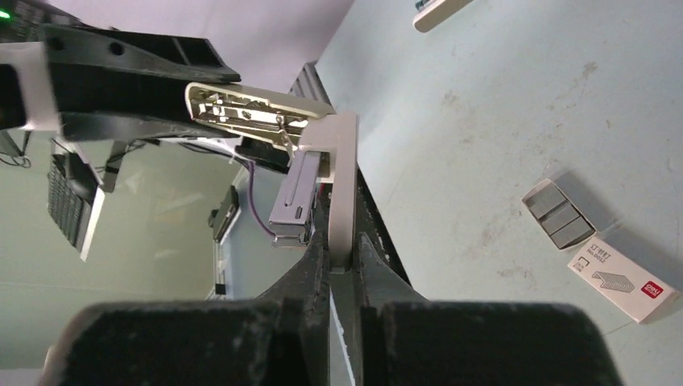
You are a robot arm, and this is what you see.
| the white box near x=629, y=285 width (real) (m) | 0.029 |
